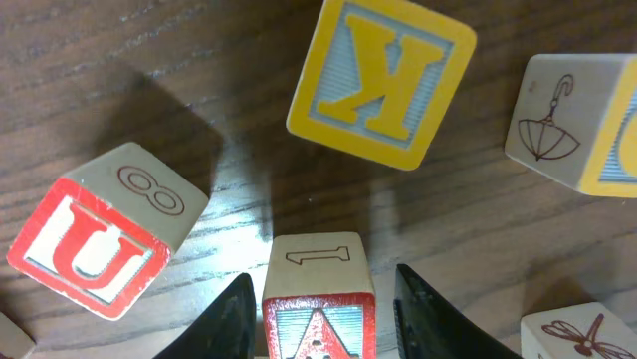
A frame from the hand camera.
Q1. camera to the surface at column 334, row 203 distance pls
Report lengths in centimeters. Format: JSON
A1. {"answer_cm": 10.6}

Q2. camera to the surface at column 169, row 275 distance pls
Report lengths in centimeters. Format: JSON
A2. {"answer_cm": 11.4}

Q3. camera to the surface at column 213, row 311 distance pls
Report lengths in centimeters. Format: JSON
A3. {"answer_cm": 7.1}

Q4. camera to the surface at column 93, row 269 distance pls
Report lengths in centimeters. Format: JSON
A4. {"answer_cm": 7.7}

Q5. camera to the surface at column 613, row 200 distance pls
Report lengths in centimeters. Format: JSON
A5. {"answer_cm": 10.8}

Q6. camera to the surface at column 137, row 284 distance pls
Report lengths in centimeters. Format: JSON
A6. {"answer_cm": 7.9}

